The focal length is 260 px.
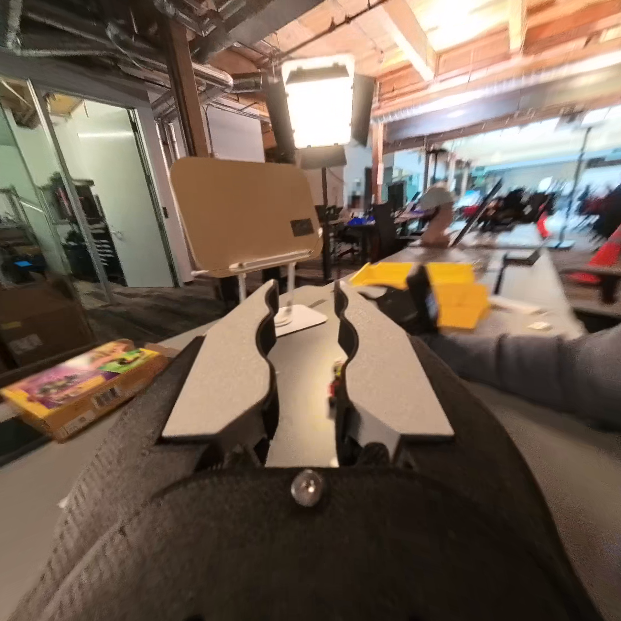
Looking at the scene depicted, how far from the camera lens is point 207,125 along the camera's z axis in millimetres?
4647

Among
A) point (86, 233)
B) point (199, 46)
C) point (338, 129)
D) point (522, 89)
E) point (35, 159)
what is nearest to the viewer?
point (338, 129)

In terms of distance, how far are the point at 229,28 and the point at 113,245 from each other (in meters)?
3.379

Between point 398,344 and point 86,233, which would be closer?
point 398,344

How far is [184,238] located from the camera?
13.534 feet

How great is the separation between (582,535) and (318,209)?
9.821 feet

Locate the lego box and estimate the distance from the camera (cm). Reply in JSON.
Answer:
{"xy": [84, 379], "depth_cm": 38.3}

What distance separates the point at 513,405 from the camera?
13.88 inches

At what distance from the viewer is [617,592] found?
0.181m

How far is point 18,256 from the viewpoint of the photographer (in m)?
2.676

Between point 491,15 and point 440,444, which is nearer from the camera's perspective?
point 440,444

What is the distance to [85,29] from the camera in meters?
2.362

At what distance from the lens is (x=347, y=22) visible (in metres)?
2.972

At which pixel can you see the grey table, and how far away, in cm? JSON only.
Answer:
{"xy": [302, 420], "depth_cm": 34.8}

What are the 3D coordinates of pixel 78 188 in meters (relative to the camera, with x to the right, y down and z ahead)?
(-3.375, -1.778, 3.783)

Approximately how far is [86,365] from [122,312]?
332.0cm

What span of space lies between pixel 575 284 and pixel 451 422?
3948 millimetres

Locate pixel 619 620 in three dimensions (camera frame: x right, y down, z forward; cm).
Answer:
(20.1, 20.1, 16.9)

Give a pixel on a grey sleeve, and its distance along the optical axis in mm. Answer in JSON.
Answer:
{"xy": [537, 363], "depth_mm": 339}

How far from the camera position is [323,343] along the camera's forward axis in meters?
0.551
